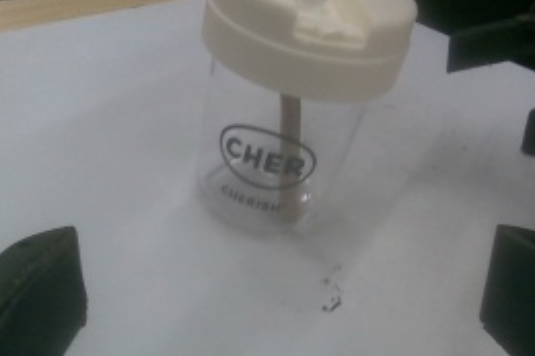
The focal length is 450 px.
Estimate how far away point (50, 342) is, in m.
0.08
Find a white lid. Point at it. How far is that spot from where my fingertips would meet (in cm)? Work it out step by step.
Where the fingertips would meet: at (276, 246), depth ~ 11.4 cm
White lid: at (307, 27), depth ~ 14.9 cm
Ahead = object depth - fingertip depth = 14.9 - 11.4 = 3.5 cm
Right of the fingertips ~ 1.3 cm
Down from the fingertips ~ -7.0 cm
Distance = sqrt(ahead**2 + right**2 + down**2) = sqrt(3.5**2 + 1.3**2 + (-7.0)**2) = 7.9 cm
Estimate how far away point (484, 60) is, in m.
0.27
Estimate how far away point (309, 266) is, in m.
0.23
